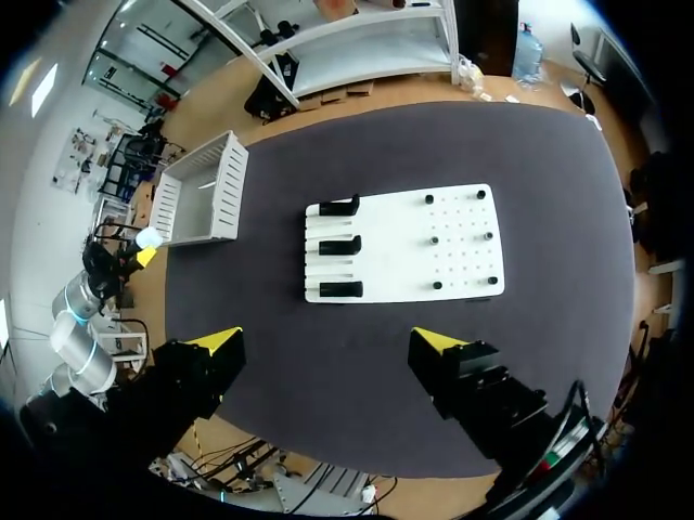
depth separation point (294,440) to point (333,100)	96 cm
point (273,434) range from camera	35 cm
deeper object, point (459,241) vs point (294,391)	point (294,391)
